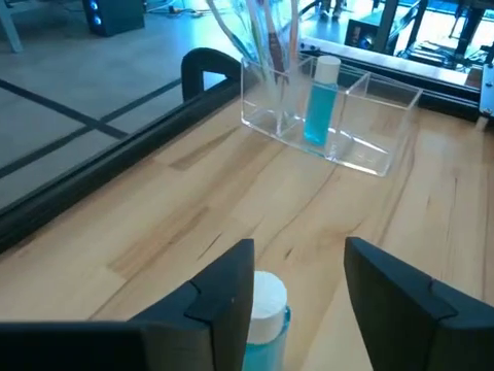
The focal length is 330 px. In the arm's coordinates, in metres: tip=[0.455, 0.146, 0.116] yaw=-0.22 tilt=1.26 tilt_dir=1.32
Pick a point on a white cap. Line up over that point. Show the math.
White cap: at (270, 299)
Where the gripper would land: (293, 306)
Gap right in the picture ~ -0.009 m
Gap up in the picture ~ 0.002 m
Picture right, in the arm's axes = (cos(yaw), sin(yaw)) = (cos(-0.22), sin(-0.22)) = (0.976, -0.218)
Picture up, in the arm's axes = (-sin(yaw), cos(yaw)) = (0.218, 0.976)
Move = gap right * picture right + gap up * picture up = -0.009 * (0.976, -0.218) + 0.002 * (0.218, 0.976) = (-0.008, 0.004) m
Goal = tip + move = (0.455, 0.146) + (-0.008, 0.004) = (0.447, 0.150) m
Length of the move = sqrt((-0.008)**2 + 0.004**2) = 0.009 m
Lined up to begin with (within 0.02 m)? 0.009 < 0.02, so yes
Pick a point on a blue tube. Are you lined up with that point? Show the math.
Blue tube: at (319, 103)
Where the gripper would land: (293, 306)
Gap right in the picture ~ 0.042 m
Gap up in the picture ~ 0.250 m
Picture right, in the arm's axes = (cos(yaw), sin(yaw)) = (cos(-0.22), sin(-0.22)) = (0.976, -0.218)
Picture up, in the arm's axes = (-sin(yaw), cos(yaw)) = (0.218, 0.976)
Move = gap right * picture right + gap up * picture up = 0.042 * (0.976, -0.218) + 0.250 * (0.218, 0.976) = (0.095, 0.235) m
Goal = tip + move = (0.455, 0.146) + (0.095, 0.235) = (0.550, 0.381) m
Length of the move = sqrt(0.095**2 + 0.235**2) = 0.253 m
Lined up (within 0.02 m)? 0.253 >= 0.02, so no
